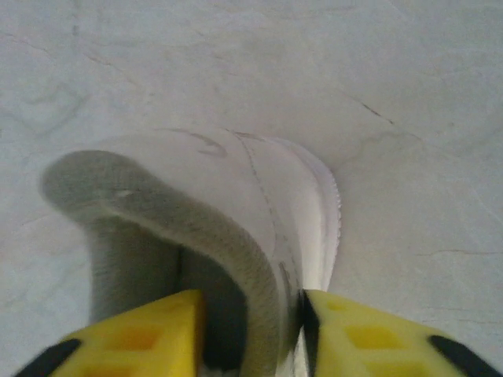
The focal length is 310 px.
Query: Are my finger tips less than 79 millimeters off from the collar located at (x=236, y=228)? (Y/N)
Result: Y
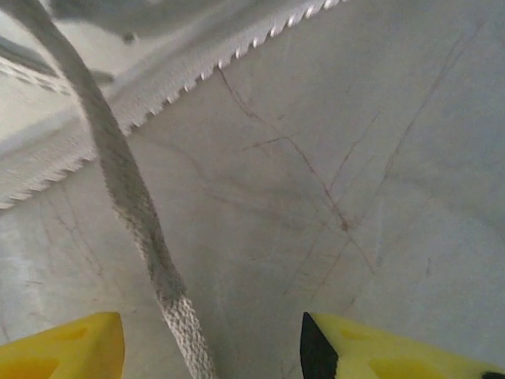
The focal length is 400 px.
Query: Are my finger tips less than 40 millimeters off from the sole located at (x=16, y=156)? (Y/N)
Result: N
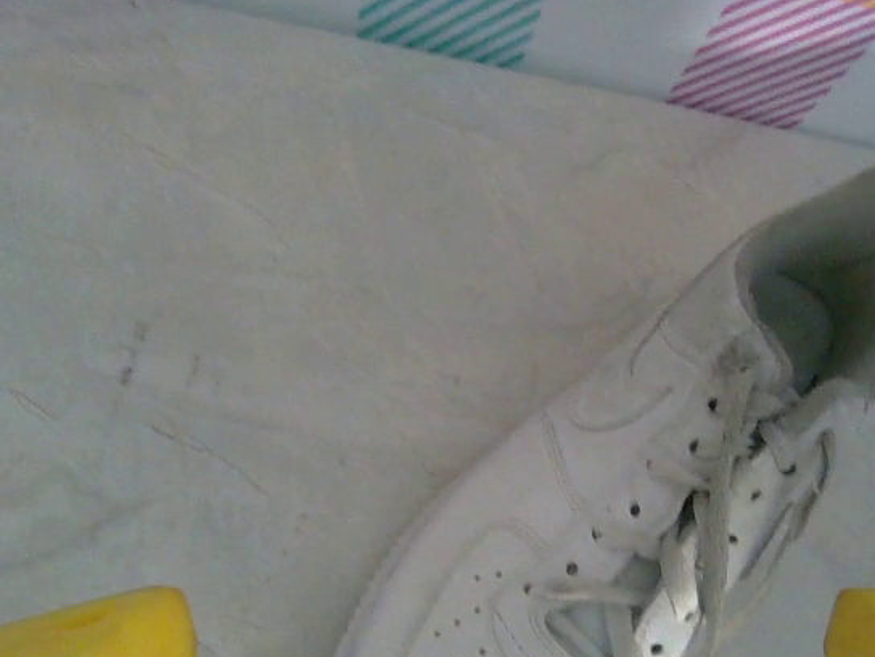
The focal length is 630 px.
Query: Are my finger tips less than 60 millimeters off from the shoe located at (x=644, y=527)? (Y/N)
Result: N
